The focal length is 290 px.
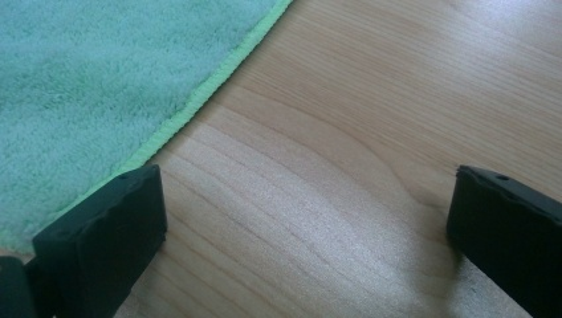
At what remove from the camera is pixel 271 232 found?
0.317 ft

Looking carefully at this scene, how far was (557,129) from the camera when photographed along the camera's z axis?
0.114 meters

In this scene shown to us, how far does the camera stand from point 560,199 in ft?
0.333

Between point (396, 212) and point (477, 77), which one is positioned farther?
point (477, 77)

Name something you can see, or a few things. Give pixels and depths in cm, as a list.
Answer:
- cloth (85, 85): 12.0 cm

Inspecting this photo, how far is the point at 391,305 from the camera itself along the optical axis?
0.087 m

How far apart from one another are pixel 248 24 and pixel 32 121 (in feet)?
0.330

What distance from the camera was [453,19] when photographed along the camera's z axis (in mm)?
142

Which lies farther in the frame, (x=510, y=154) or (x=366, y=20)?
(x=366, y=20)

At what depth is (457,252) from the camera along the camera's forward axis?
9.4cm

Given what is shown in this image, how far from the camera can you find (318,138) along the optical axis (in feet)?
0.368

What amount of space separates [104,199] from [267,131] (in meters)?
0.063

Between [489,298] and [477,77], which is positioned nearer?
[489,298]

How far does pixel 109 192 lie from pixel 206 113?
0.191 ft

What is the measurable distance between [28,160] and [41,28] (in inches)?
2.80

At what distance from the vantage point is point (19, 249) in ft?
0.270

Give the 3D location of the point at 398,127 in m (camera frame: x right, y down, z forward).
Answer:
(0.047, -0.012, 0.114)

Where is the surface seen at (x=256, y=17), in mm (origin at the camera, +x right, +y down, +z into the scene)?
(-12, -69, 141)
